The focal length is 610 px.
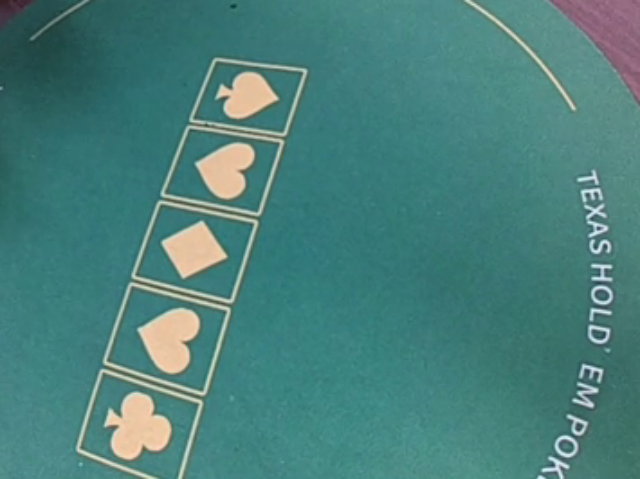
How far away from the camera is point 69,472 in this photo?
0.865 feet

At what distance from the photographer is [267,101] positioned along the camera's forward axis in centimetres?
31.9

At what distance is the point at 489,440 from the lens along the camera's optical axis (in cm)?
24.6

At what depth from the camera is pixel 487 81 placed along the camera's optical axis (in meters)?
0.31

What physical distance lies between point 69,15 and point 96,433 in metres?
0.27

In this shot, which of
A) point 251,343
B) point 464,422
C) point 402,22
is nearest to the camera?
point 464,422

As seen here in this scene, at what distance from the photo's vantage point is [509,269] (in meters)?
0.27

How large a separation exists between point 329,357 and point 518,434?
0.09 m

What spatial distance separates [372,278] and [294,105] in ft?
0.34

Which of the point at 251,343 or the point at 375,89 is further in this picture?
the point at 375,89

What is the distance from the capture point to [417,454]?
0.816 ft

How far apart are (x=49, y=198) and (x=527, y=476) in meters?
0.28

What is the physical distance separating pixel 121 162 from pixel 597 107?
0.844 feet

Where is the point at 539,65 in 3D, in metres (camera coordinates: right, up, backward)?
(0.119, 0.094, -0.306)

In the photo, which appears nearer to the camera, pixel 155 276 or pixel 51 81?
pixel 155 276

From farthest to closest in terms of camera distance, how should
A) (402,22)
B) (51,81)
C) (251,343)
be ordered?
(51,81) → (402,22) → (251,343)

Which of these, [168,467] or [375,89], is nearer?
[168,467]

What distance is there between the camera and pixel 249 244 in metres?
0.29

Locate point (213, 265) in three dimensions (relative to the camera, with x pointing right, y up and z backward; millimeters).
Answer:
(-51, -13, -291)

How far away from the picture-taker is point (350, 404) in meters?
0.26

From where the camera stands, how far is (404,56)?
1.045 ft

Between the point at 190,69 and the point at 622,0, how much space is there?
262 mm

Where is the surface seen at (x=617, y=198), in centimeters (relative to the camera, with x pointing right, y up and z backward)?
(14.6, 2.0, -27.5)
